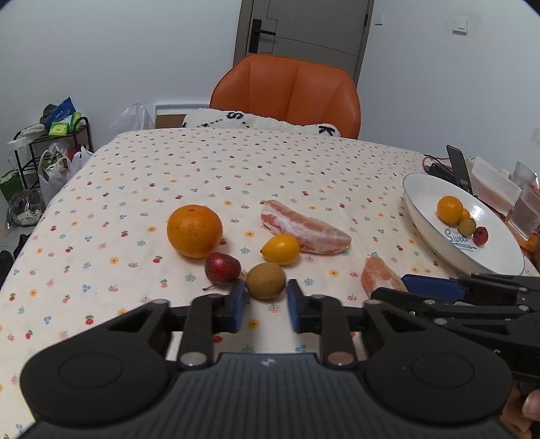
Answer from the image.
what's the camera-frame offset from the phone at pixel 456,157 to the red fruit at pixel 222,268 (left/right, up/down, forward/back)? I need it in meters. 0.415 m to the left, 0.167 m down, 0.232 m back
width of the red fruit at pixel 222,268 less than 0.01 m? no
